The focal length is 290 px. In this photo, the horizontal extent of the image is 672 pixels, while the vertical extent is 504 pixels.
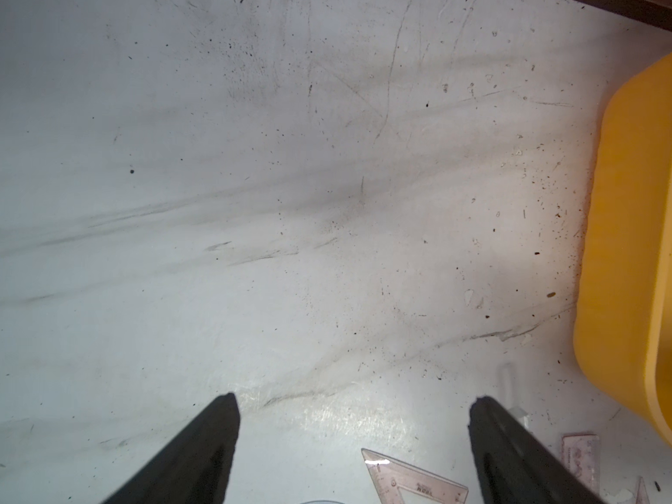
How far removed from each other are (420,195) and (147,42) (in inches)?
8.14

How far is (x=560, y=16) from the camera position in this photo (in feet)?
0.662

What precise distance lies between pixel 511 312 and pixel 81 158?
31.3 cm

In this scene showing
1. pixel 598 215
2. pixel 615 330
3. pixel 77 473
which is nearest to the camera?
pixel 615 330

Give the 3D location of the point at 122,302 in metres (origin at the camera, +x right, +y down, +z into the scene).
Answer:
(-0.141, 0.032, 0.207)

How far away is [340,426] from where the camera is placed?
211 millimetres

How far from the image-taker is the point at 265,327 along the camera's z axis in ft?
0.684

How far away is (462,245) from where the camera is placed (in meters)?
0.208

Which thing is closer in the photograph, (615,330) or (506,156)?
(615,330)

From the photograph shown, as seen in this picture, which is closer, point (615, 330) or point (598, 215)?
point (615, 330)

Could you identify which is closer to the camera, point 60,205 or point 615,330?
point 615,330

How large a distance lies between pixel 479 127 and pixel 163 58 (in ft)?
0.725

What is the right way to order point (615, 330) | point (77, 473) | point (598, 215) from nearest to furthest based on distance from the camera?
point (615, 330) < point (598, 215) < point (77, 473)

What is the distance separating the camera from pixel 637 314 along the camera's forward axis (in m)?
0.151

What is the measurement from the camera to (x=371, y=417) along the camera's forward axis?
0.211 meters

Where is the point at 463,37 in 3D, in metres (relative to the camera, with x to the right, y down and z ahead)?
(0.093, -0.145, 0.202)

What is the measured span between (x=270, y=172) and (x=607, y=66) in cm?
26.3

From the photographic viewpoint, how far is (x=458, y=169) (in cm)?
20.5

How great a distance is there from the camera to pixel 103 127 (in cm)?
20.2

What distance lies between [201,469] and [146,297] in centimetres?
16.0

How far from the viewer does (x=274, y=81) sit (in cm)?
20.2

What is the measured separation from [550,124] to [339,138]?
0.158 m

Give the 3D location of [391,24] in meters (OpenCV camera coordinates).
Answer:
(0.040, -0.151, 0.201)
